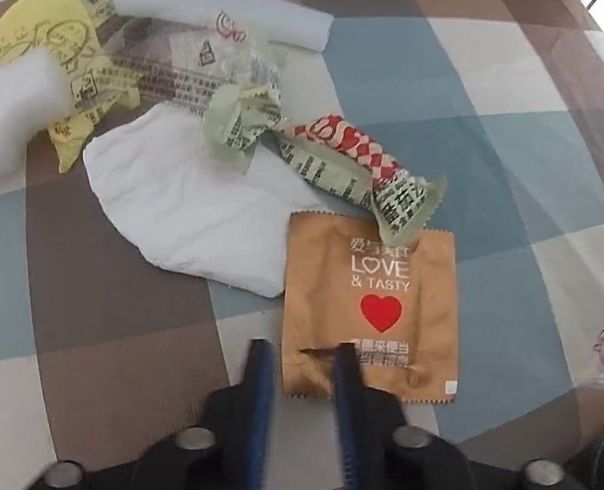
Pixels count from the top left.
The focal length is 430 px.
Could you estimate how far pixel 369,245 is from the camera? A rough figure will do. The depth is 145 mm.
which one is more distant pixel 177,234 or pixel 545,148 Pixel 545,148 is more distant.
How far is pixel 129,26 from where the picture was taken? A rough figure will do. 166 mm.
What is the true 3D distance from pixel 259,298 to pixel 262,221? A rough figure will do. My estimate is 25 mm.
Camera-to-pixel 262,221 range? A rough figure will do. 140 mm from the camera.
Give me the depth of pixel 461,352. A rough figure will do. Roughly 144 mm from the viewpoint.
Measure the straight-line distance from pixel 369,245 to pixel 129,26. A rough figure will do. Somewhere around 142 mm.
